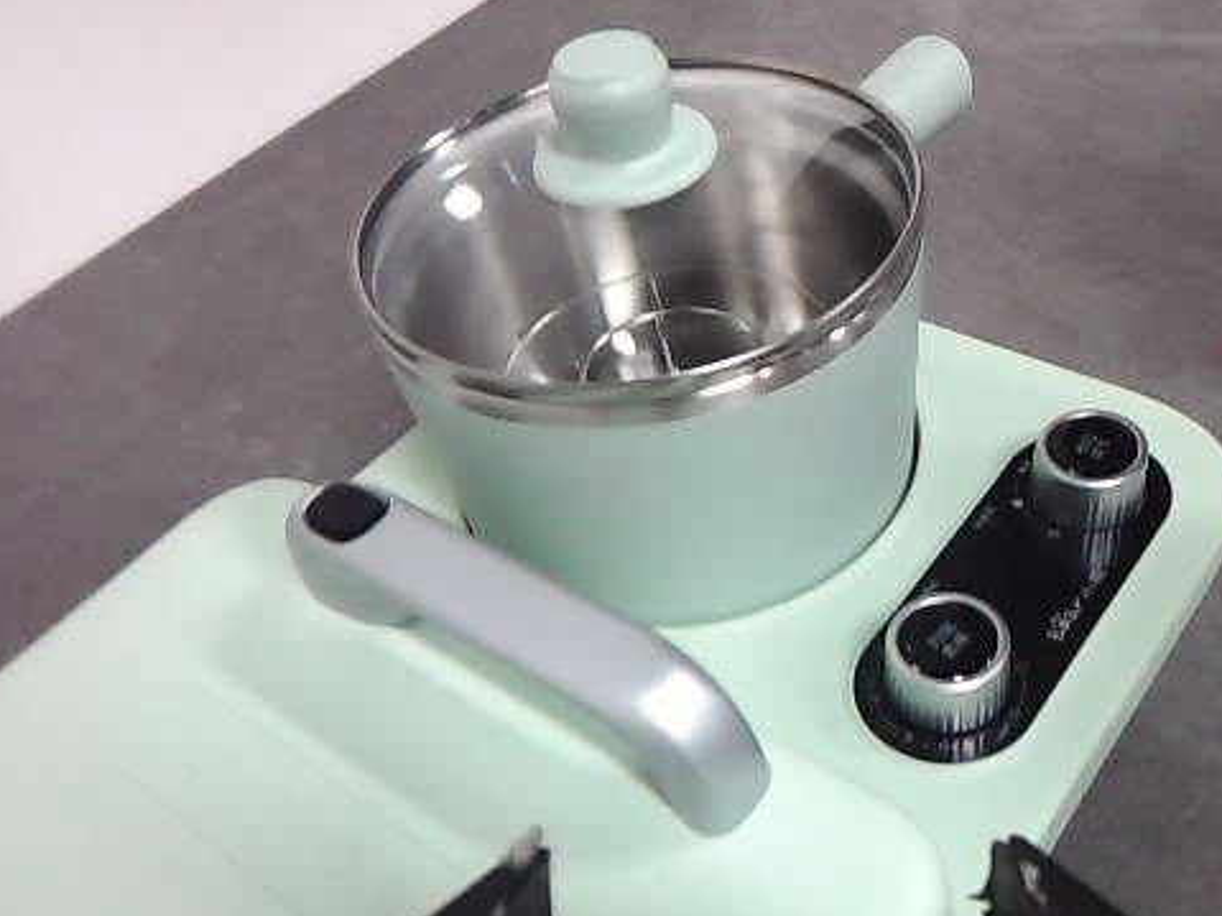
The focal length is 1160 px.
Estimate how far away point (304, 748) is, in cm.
29.0
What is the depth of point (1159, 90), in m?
0.607
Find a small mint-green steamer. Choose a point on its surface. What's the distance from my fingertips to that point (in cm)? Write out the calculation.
Where the fingertips would meet: pixel (781, 879), depth ≈ 12.3 cm
Small mint-green steamer: pixel (733, 414), depth ≈ 28.8 cm
Forward = object depth - fingertip depth = 28.8 - 12.3 = 16.5 cm
Right of the fingertips ≈ -1.1 cm
Down from the fingertips ≈ -7.6 cm
Total distance = sqrt(forward^2 + right^2 + down^2) = sqrt(16.5^2 + (-1.1)^2 + (-7.6)^2) = 18.2 cm
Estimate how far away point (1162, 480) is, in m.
0.360
